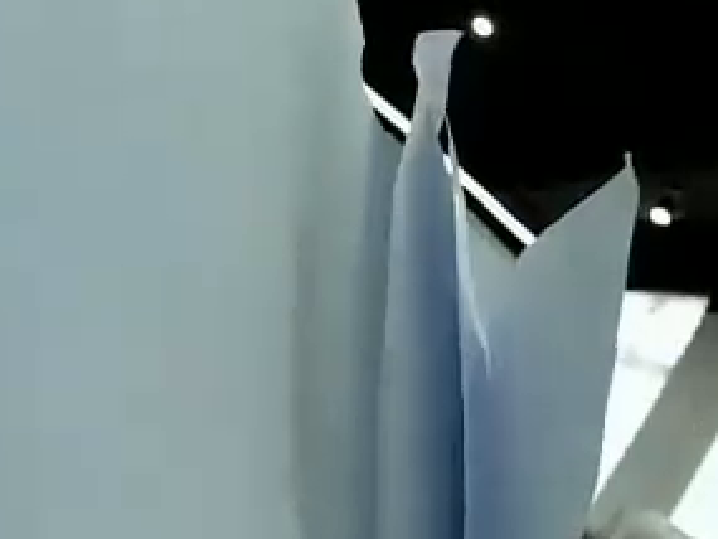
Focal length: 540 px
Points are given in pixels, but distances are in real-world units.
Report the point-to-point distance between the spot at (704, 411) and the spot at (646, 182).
My estimate is 1.50m.
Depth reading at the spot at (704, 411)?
I'd estimate 2.69m.
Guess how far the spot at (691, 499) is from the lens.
Estimated at 2.34m.
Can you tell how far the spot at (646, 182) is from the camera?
2.92m or so.
